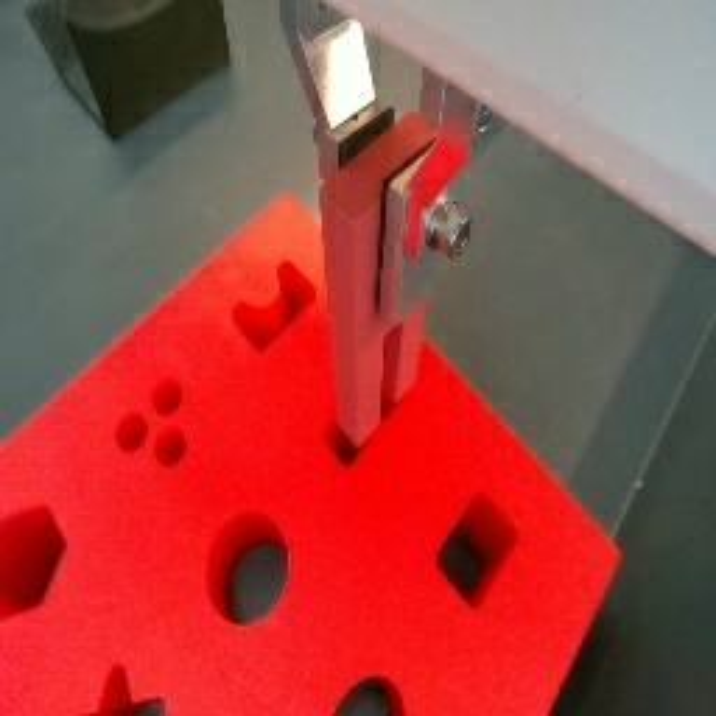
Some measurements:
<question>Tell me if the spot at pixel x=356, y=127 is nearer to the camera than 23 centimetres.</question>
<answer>Yes.</answer>
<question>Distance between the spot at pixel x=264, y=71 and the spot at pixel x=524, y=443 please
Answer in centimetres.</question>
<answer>32.3</answer>
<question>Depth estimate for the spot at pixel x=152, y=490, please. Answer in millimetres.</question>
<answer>198</answer>
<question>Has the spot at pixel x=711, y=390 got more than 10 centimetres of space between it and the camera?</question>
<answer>Yes.</answer>
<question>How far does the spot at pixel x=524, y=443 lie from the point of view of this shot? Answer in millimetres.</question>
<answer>269</answer>
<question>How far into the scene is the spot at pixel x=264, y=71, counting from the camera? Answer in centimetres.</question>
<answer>39.3</answer>
